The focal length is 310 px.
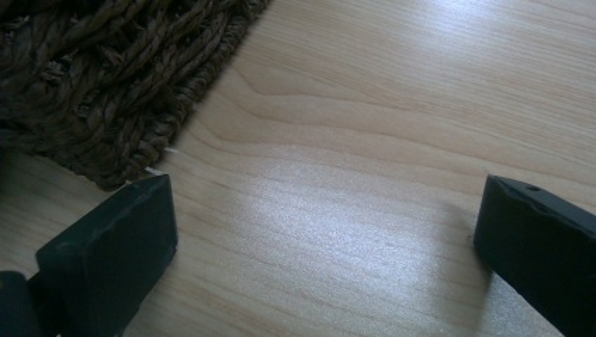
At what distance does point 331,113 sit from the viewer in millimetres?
118

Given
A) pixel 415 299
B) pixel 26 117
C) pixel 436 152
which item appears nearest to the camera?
pixel 26 117

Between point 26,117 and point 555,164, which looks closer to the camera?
point 26,117

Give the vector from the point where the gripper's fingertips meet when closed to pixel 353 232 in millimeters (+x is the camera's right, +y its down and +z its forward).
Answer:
(9, 14, -14)

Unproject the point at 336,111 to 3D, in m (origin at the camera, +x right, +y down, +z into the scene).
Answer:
(0.015, -0.022, 0.118)

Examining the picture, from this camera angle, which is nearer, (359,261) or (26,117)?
(26,117)

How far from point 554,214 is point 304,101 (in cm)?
8.5

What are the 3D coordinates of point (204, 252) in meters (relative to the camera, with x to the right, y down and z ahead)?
(-0.029, 0.026, 0.096)

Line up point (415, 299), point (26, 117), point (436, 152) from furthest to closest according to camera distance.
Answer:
point (436, 152) → point (415, 299) → point (26, 117)

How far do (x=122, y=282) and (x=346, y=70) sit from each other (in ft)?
0.352

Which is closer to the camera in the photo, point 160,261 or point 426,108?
point 160,261

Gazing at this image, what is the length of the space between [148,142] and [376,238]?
0.079m

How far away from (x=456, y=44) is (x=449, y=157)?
58 millimetres

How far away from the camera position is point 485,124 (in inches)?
4.56

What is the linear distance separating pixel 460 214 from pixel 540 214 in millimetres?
37

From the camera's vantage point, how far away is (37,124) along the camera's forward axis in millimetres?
70

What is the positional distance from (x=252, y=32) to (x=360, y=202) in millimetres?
91

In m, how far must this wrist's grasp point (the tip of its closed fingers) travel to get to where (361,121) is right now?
0.029

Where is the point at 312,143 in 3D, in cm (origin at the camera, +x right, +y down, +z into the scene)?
(0.6, -0.9, 11.2)

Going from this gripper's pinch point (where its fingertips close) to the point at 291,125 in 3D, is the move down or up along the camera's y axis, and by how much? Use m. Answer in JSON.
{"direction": "up", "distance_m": 0.023}

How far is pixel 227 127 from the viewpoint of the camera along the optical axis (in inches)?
4.55

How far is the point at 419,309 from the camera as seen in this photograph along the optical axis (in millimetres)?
88

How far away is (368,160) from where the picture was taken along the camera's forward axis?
0.358ft

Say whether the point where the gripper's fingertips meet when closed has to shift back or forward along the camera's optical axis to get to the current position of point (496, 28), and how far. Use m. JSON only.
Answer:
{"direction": "forward", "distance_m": 0.025}

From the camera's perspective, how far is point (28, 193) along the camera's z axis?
0.342 ft

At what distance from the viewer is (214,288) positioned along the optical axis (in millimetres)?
91

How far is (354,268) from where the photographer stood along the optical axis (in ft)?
0.306
